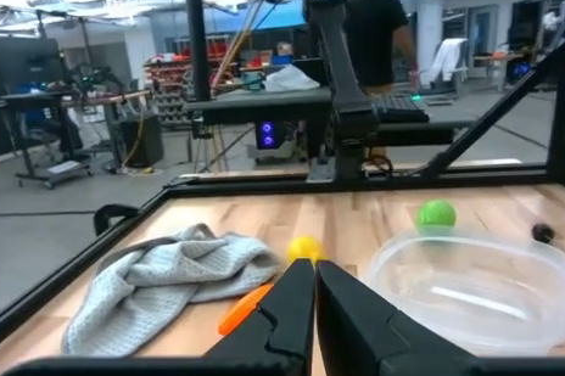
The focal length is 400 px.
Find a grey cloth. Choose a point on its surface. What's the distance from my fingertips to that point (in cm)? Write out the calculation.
Where the fingertips would meet: at (314, 276), depth ≈ 11.0 cm
Grey cloth: at (189, 268), depth ≈ 44.4 cm
Forward = object depth − fingertip depth = 44.4 − 11.0 = 33.4 cm
Right of the fingertips ≈ -10.9 cm
Down from the fingertips ≈ 5.0 cm
Distance = √(forward² + right² + down²) = √(33.4² + (-10.9)² + 5.0²) = 35.5 cm
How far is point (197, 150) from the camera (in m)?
3.807
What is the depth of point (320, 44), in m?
0.774
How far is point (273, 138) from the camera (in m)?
3.112
